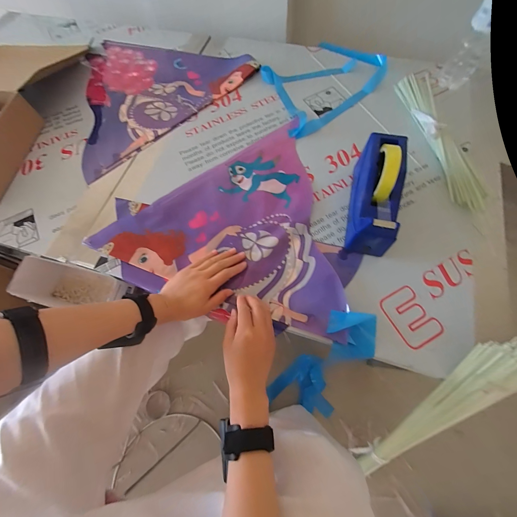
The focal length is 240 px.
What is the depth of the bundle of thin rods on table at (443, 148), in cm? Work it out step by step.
Edge pixels: (409, 74), (475, 211)
True size ≈ 33.7 cm
Size in pixels = sqrt((475 - 409)^2 + (211 - 74)^2) = 152 px
Depth = focal length * true size / size in pixels = 240 * 33.7 / 152 = 53.2 cm
